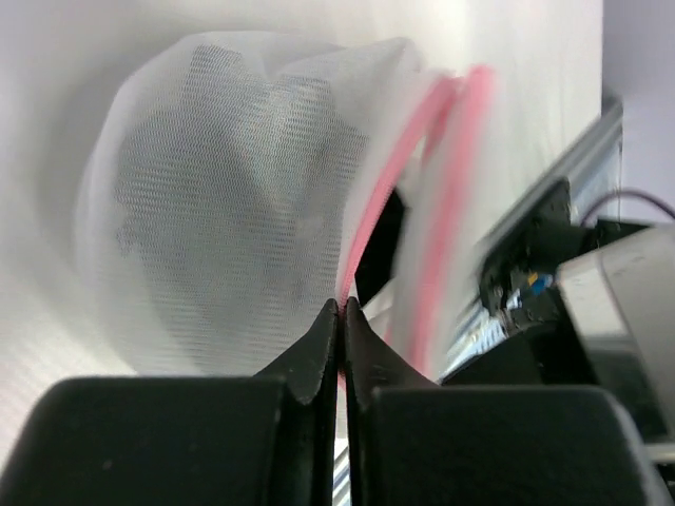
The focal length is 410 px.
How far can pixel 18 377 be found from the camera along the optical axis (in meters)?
0.175

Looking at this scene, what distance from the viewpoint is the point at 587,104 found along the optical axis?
0.523m

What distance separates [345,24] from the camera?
0.247 metres

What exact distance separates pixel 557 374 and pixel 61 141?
0.670 feet

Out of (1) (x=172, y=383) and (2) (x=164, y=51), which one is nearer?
(1) (x=172, y=383)

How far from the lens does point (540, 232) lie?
44.6 cm

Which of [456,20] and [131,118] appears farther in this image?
[456,20]

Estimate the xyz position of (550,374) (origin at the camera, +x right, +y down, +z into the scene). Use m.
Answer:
(0.065, 0.038, 0.129)

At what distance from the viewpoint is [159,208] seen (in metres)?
0.160

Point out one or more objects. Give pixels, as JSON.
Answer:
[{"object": "bra", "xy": [227, 174]}, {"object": "laundry bag", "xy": [233, 201]}]

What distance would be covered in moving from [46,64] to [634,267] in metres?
0.204

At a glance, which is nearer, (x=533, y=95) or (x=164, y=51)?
(x=164, y=51)

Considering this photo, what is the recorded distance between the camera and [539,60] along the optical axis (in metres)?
0.413

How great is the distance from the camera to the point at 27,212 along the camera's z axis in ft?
0.540

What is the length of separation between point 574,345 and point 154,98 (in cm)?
17.5

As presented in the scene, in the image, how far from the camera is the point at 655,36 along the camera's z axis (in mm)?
517

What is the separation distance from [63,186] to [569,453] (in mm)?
198

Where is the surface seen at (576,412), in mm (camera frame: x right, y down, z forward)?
(19, 13, 33)
